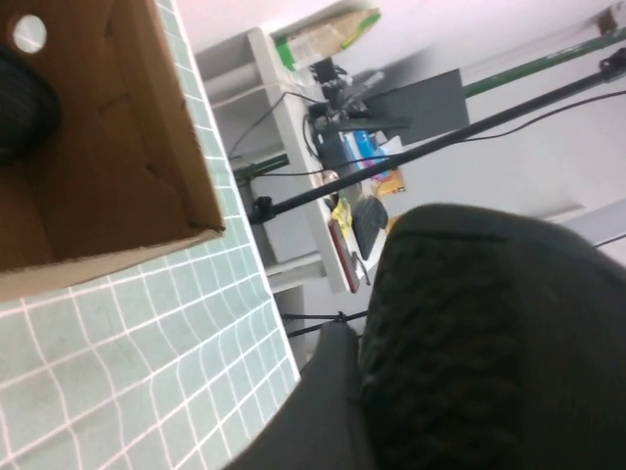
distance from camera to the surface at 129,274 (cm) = 45.7
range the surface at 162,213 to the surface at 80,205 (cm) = 5.6
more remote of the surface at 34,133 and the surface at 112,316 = surface at 112,316
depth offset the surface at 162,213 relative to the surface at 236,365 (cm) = -21.3
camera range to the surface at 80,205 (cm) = 37.4
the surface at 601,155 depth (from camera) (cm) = 206.2
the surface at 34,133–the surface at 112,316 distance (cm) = 14.0
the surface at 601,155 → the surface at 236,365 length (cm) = 188.6
